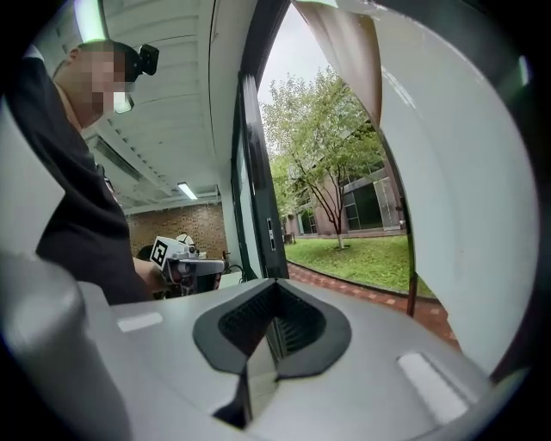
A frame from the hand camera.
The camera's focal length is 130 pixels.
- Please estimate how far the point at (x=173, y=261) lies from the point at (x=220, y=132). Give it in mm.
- approximately 2278 mm
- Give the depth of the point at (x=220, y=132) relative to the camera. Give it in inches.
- approximately 71.2 in
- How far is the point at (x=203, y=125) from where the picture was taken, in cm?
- approximately 160.7 cm
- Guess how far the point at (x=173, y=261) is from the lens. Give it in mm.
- approximately 239 mm
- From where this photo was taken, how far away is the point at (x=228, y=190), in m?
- approximately 3.414 m
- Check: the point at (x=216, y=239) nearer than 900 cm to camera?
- yes
